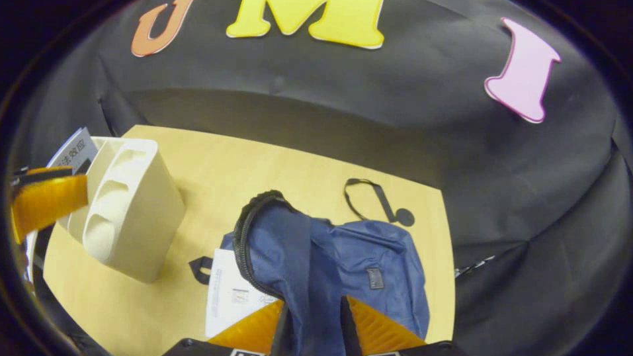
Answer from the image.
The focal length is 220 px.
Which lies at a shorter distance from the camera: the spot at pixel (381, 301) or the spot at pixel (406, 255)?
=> The spot at pixel (381, 301).
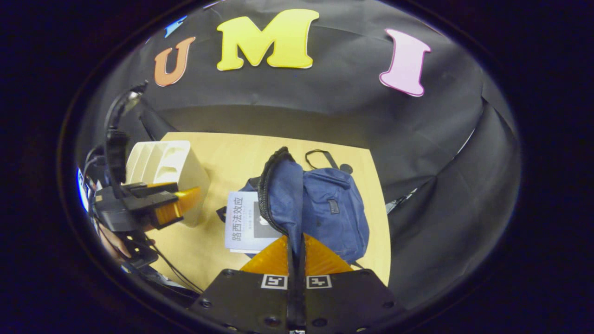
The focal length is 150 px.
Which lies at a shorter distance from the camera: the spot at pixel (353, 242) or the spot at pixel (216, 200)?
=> The spot at pixel (353, 242).
